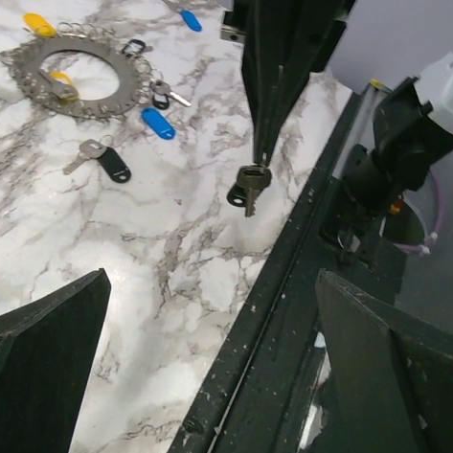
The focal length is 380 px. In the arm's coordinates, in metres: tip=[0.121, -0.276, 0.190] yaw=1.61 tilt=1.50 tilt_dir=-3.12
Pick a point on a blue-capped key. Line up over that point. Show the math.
Blue-capped key: pixel (153, 119)
Where the gripper would land: (140, 386)
Offset right in the image: about -0.027 m (measured parallel to the ground, though from here the point appears right of the landing spot)
Offset up in the image: about 0.287 m
Image right, in the arm's axes = (cos(yaw), sin(yaw)) = (cos(1.61), sin(1.61)) = (-0.039, 0.999)
Image up, in the arm's axes = (-sin(yaw), cos(yaw)) = (-0.999, -0.039)
Move = offset right * image right + offset up * image up = -0.027 * (-0.039, 0.999) + 0.287 * (-0.999, -0.039) = (-0.286, -0.038) m
Target = tip + move = (0.121, -0.276) + (-0.286, -0.038) = (-0.165, -0.314) m
Distance to move = sqrt((-0.286)^2 + (-0.038)^2) = 0.289 m
Lined up before moving (within 0.02 m)? 0.289 >= 0.02, so no
